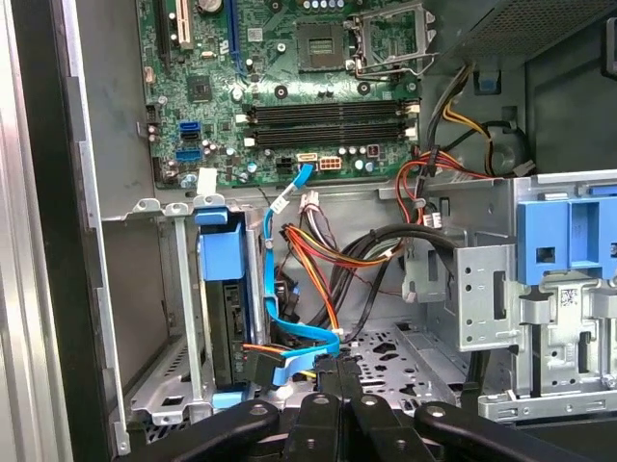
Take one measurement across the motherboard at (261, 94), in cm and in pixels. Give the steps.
True span: about 24.9 cm
Endpoints: (146, 94), (417, 94)
Apparent span = 417 - 146 = 271 px
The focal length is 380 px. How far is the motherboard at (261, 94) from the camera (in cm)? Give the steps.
Distance from the camera = focal length * true span / apparent span = 380 * 24.9 / 271 = 34.9 cm
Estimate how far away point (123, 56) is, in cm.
31.0
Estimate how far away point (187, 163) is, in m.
0.35
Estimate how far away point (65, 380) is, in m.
0.20
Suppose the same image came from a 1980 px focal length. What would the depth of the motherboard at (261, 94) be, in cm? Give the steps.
Distance from the camera = focal length * true span / apparent span = 1980 * 24.9 / 271 = 181.9 cm
